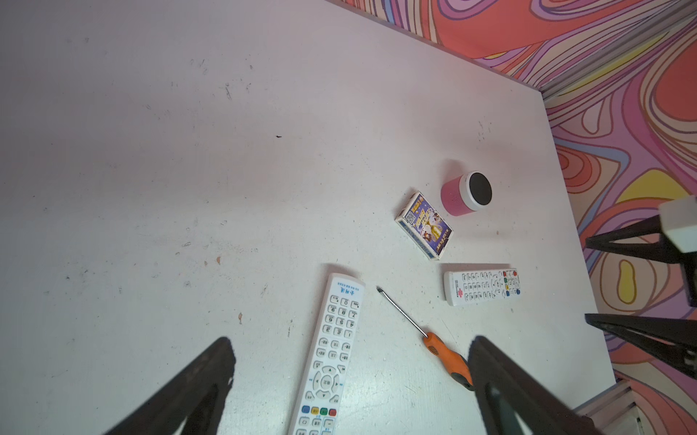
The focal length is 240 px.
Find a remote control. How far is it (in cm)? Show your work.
Pixel: (318, 401)
Opposite edges: (309, 352), (348, 363)
Size in pixels = √((348 − 309)² + (363 − 352)²) = 41 px
Real size ≈ 4.8 cm
Depth = focal length × real size ÷ size in pixels = 240 × 4.8 ÷ 41 = 28.1 cm
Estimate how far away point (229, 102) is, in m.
0.311
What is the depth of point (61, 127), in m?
0.237
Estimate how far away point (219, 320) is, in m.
0.257
